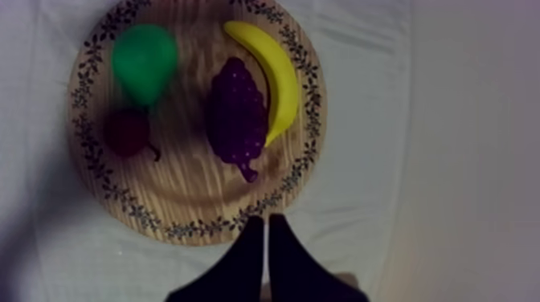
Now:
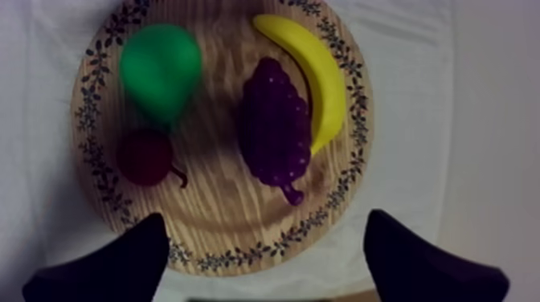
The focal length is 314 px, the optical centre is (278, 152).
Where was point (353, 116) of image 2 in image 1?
[308, 112]
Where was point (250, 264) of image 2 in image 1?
[211, 236]
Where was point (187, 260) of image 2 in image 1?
[156, 227]
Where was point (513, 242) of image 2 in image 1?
[462, 235]
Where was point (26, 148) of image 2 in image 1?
[26, 121]
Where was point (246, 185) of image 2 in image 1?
[210, 165]
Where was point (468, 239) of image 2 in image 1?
[420, 233]
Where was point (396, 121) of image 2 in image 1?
[349, 119]
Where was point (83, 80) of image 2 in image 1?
[79, 66]
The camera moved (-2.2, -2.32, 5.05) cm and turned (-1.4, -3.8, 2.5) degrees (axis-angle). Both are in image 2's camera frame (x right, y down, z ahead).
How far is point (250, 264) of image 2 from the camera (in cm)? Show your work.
Match in image 1: (211, 236)
Lens distortion: too large to triangulate
Depth by eye ≈ 30.6 cm
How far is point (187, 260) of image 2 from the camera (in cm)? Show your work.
Match in image 1: (156, 227)
Lens distortion: too large to triangulate
Depth by eye ≈ 27.8 cm
